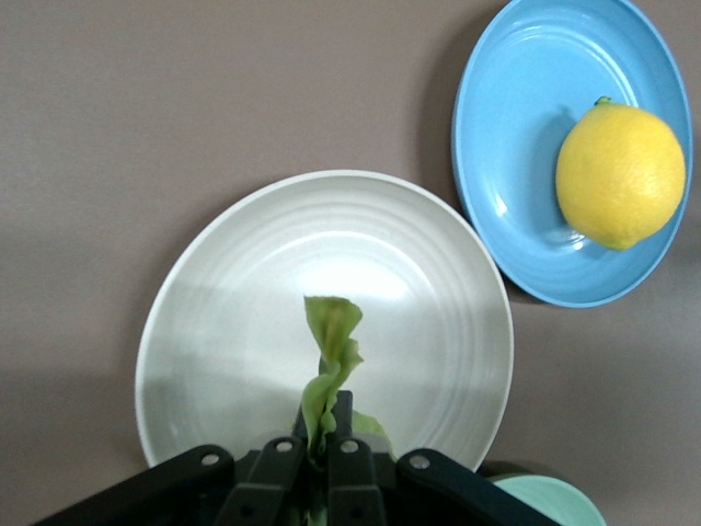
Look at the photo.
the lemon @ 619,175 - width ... 7 cm
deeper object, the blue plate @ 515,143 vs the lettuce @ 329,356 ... the blue plate
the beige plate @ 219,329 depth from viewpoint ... 20 cm
